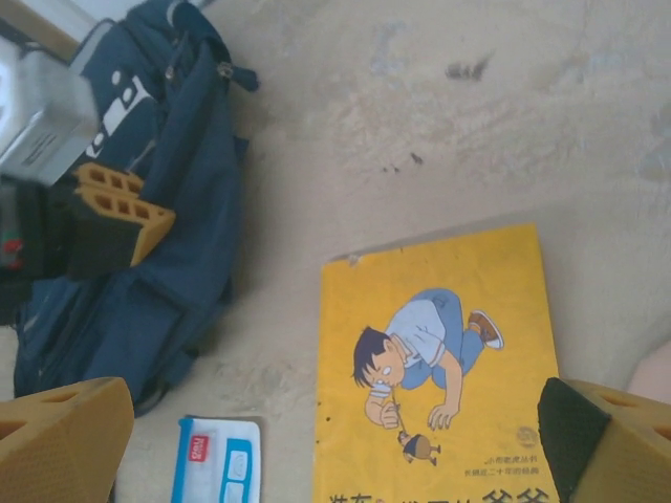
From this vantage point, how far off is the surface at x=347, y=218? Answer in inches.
Close to 12.4 inches.
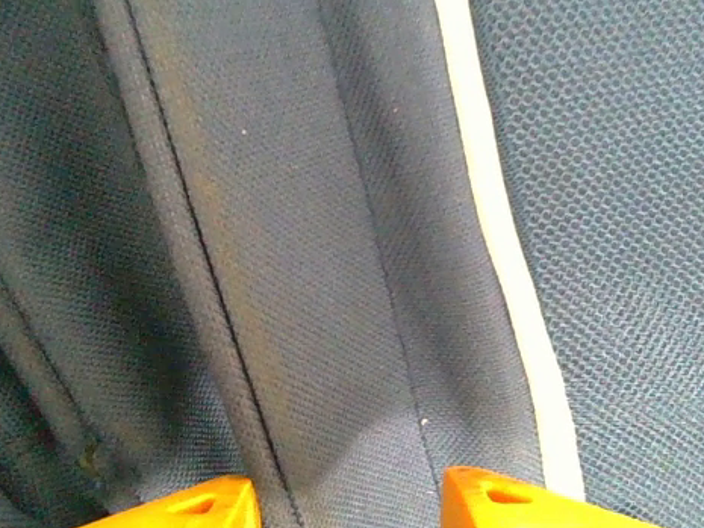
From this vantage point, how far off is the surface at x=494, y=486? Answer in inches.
Close to 3.2 inches.
